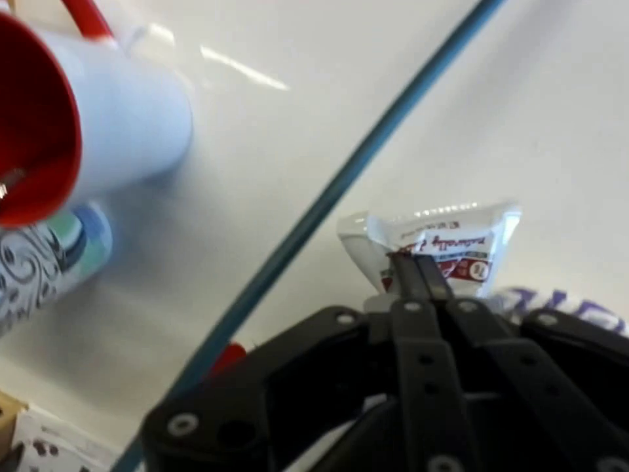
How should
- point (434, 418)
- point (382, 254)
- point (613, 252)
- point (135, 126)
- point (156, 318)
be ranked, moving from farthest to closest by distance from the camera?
point (156, 318), point (613, 252), point (135, 126), point (382, 254), point (434, 418)

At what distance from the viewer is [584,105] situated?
249 mm

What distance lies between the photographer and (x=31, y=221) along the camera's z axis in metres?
0.214

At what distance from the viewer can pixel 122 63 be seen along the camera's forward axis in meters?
0.242

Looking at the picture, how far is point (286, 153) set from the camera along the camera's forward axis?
0.293 metres

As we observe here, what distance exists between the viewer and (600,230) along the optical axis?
263mm

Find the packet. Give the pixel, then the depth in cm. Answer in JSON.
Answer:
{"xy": [458, 236], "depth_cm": 17.5}

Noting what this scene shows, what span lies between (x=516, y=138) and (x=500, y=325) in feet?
0.569

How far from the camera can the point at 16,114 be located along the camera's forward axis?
0.800 feet

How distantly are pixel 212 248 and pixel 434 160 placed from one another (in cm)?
15.3

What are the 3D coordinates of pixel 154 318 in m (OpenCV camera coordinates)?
(-0.115, 0.060, 0.349)

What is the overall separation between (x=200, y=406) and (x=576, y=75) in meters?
0.249

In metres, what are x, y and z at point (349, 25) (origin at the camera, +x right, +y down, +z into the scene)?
(0.019, -0.116, 0.265)

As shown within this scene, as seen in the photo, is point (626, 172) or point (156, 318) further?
point (156, 318)

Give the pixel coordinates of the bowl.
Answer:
(565, 306)

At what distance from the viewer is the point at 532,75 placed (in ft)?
0.822

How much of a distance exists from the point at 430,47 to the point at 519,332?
18.7 centimetres

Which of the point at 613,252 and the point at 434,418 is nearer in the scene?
the point at 434,418

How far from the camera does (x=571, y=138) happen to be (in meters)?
0.255
